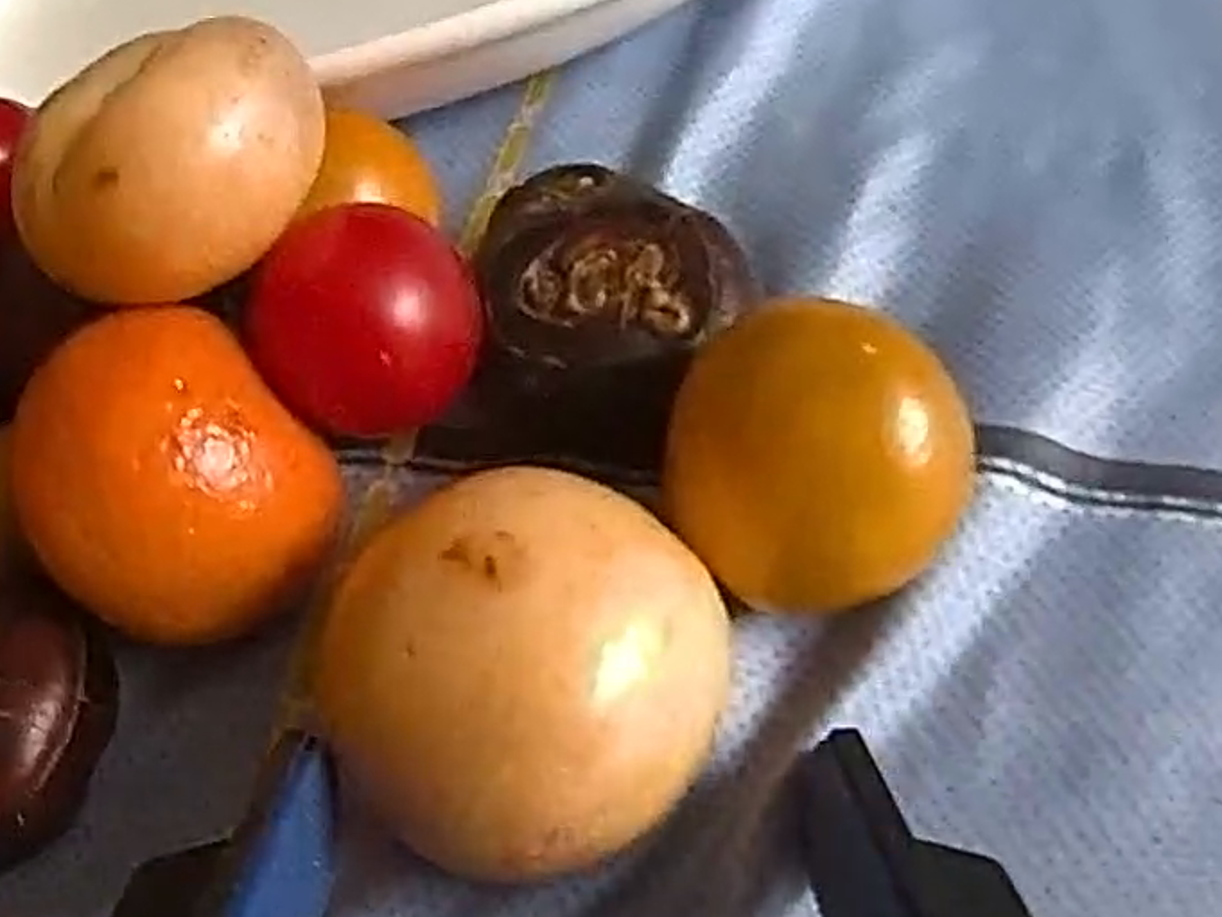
Input: A sideways reach starts at the red tomato at (359, 311) and ends at the tangerine at (169, 490). Which image direction is that, right or left?
Output: left
Input: Scanning upward from the bottom edge of the image, which of the red tomato at (359, 311) or the tangerine at (169, 490) do you hit first?
Output: the tangerine
Input: Reading the picture like a line of English text, which of the tangerine at (169, 490) or the red tomato at (359, 311) would you reach last?
Output: the red tomato
